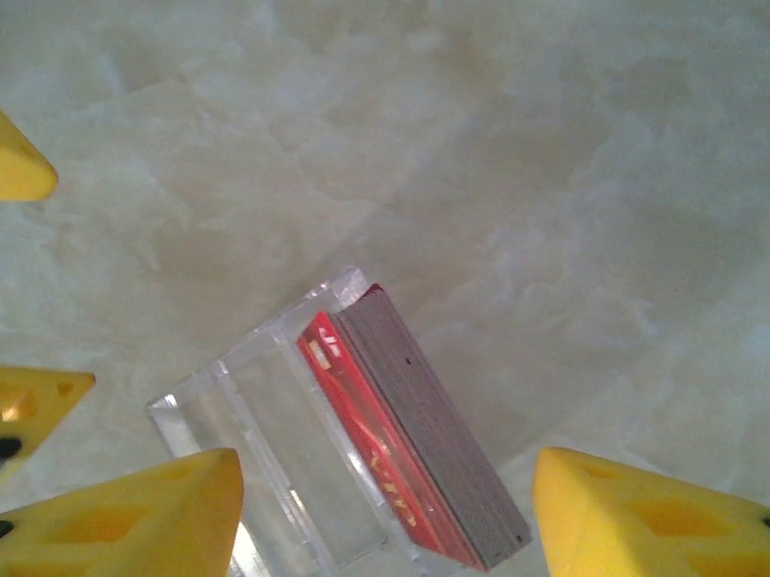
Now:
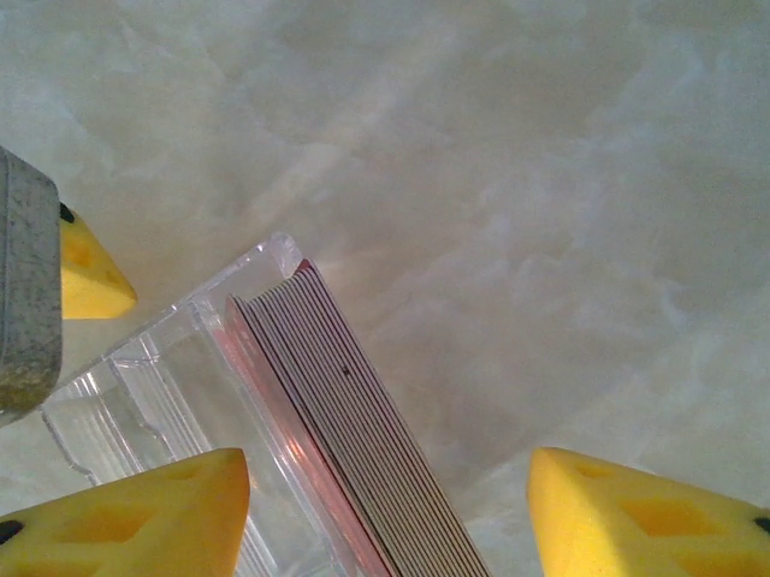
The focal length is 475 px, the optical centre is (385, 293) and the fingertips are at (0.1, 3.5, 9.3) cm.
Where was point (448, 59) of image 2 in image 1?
[458, 133]
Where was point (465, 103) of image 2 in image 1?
[473, 166]
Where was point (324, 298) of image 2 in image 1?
[390, 312]
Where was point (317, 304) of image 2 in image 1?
[386, 316]
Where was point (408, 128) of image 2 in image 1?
[429, 185]
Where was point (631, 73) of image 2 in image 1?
[600, 142]
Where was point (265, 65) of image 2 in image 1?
[314, 139]
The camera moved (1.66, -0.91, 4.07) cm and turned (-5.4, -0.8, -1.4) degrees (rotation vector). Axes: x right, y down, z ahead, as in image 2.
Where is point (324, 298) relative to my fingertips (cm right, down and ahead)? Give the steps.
Match in image 1: (390, 312)
Lens distortion: small
With the camera's turn undone = (390, 312) rotated by (5.4, 0.8, 1.4) degrees = (397, 267)
Shift in x = 397 − 324 = 73 px
Pixels from centre = 397 − 385 = 12 px
Depth = (focal length × move right − pixels from centre × move ahead) ÷ shift = (475 × 1.66 − 12 × 4.07) ÷ 73 = (788.5 − 48.84) ÷ 73 = 739.66 ÷ 73 = 10.1 cm
Right of the camera = (x − centre x) × depth ÷ focal length = (324 − 385) × 10.1 ÷ 475 = -1.3 cm
Down from the camera = (y − centre y) × depth ÷ focal length = (298 − 293) × 10.1 ÷ 475 = 0.1 cm
Offset = (right, down, depth) − fingertips = (-1.3, 0.1, 10.1) − (0.1, 3.5, 9.3) = (-1.4, -3.4, 0.8) cm
Between the fingers? no
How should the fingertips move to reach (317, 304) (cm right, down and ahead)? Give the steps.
Match in image 1: (386, 316)
Lens distortion: small
With the camera's turn undone = (386, 316) rotated by (5.4, 0.8, 1.4) degrees = (393, 271)
Shift in x = 393 − 317 = 76 px
Pixels from centre = 393 − 385 = 8 px
Depth = (focal length × move right − pixels from centre × move ahead) ÷ shift = (475 × 1.66 − 8 × 4.07) ÷ 76 = (788.5 − 32.56) ÷ 76 = 755.94 ÷ 76 = 9.9 cm
Right of the camera = (x − centre x) × depth ÷ focal length = (317 − 385) × 9.9 ÷ 475 = -1.4 cm
Down from the camera = (y − centre y) × depth ÷ focal length = (304 − 293) × 9.9 ÷ 475 = 0.2 cm
Offset = (right, down, depth) − fingertips = (-1.4, 0.2, 9.9) − (0.1, 3.5, 9.3) = (-1.5, -3.3, 0.6) cm
Between the fingers? no
